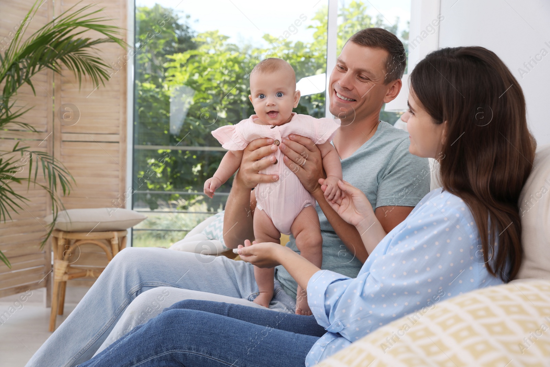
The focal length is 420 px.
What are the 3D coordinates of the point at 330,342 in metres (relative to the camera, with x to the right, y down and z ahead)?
(0.11, 0.32, 0.84)

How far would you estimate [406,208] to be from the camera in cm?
120

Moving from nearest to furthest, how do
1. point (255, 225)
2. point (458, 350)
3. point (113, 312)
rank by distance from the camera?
point (458, 350), point (113, 312), point (255, 225)

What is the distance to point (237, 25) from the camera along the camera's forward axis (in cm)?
345

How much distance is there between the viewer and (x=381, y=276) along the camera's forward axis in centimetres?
82

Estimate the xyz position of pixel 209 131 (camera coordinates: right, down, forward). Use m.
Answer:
(-0.55, -0.44, 3.53)

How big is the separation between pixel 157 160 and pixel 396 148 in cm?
269

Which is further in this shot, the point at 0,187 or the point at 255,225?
the point at 0,187

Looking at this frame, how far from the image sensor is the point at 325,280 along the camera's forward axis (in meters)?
0.90

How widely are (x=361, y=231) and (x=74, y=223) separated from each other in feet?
6.93

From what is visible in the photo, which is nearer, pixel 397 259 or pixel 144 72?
pixel 397 259

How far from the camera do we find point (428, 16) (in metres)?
2.90

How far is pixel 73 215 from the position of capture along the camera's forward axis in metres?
2.67

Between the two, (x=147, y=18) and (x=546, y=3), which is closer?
(x=546, y=3)

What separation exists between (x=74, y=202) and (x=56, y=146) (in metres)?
0.46

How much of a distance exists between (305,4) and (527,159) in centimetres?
290

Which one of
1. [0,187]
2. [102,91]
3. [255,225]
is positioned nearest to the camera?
[255,225]

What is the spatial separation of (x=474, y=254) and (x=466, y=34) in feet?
5.26

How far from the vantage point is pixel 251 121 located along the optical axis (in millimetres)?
1365

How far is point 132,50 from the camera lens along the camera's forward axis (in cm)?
344

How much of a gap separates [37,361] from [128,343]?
0.38 metres

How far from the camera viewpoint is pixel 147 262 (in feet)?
4.18

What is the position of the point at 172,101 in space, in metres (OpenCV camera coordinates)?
(-0.87, -0.70, 3.54)
